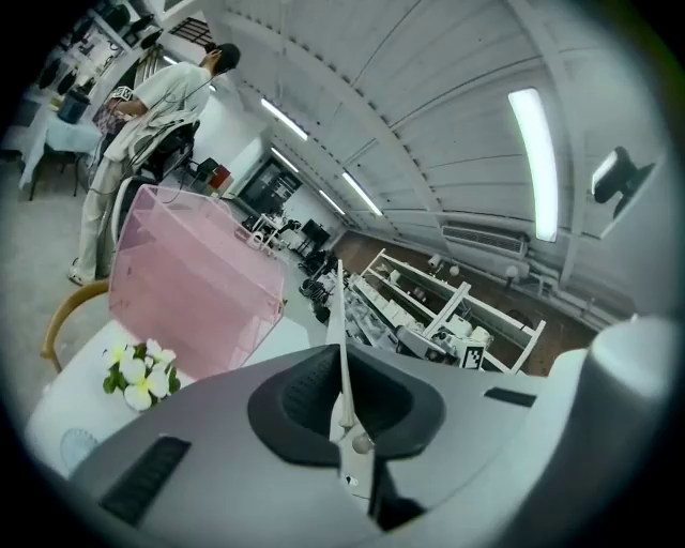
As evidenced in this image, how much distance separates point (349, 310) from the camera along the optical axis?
9.396 feet

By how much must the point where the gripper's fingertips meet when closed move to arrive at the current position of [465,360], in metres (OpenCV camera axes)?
(0.217, 0.112, 0.117)

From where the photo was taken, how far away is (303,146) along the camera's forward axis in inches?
146.90

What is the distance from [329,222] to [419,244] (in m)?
3.29

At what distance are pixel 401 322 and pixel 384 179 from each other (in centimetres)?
254.1

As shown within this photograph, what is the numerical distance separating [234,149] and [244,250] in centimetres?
491.1

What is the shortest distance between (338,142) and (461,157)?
2.31 meters

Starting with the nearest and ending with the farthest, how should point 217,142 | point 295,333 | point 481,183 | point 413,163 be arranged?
1. point 295,333
2. point 481,183
3. point 413,163
4. point 217,142

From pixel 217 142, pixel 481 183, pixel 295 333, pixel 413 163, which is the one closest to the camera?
pixel 295 333

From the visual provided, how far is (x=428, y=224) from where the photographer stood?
292.9 cm

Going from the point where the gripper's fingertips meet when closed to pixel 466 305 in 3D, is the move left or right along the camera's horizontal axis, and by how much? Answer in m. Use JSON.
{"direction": "right", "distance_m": 1.697}

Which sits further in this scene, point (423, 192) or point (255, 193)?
point (255, 193)

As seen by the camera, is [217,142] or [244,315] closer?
[244,315]

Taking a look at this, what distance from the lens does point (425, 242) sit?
353.8 centimetres

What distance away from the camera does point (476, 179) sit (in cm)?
135.5

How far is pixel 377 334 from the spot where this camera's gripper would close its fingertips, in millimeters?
2360

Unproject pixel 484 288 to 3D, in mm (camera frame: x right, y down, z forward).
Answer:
(2204, 299, 1988)

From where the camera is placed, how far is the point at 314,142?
3180mm

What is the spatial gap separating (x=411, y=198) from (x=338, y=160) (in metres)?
1.90

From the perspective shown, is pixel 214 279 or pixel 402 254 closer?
pixel 214 279

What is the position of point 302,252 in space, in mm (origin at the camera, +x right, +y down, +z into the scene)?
(-1357, -609, 5666)

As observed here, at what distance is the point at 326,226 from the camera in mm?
5792

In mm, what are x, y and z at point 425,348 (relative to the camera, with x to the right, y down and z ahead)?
(153, 143, 254)

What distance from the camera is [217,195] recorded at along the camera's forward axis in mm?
3672

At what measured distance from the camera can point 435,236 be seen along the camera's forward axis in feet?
10.12

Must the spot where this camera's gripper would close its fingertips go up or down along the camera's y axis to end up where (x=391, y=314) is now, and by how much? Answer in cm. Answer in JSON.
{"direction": "down", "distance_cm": 62.0}

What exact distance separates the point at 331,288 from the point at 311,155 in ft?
12.31
